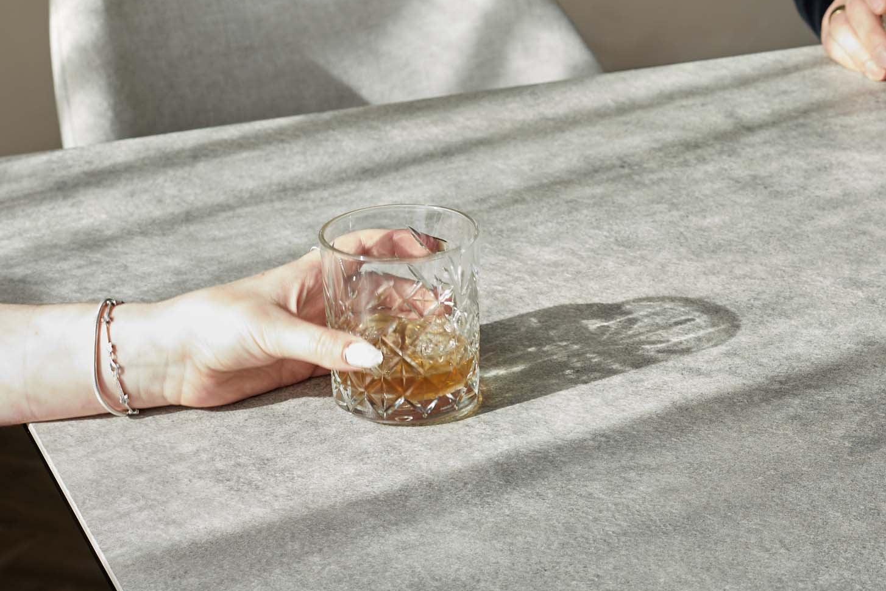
Physically, the silver bracelet at (x=111, y=362) is about 0.06 m in length.
From the viewpoint of this photo, the light grey upholstered chair at (x=292, y=4) is 1.95 m away.
The depth of the silver bracelet at (x=111, y=362) is 1.25 m.
